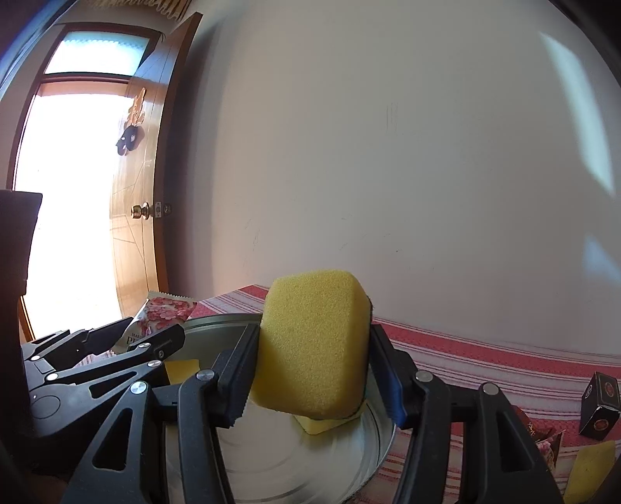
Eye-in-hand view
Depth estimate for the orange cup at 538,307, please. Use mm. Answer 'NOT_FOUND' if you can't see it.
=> NOT_FOUND
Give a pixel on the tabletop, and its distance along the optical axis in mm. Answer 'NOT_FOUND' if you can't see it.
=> 485,361, 278 millimeters
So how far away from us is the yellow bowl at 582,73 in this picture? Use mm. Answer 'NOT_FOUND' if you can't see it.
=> NOT_FOUND
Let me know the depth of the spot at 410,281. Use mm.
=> 407 millimeters
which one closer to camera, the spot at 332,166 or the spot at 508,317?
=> the spot at 508,317
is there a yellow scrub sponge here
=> yes
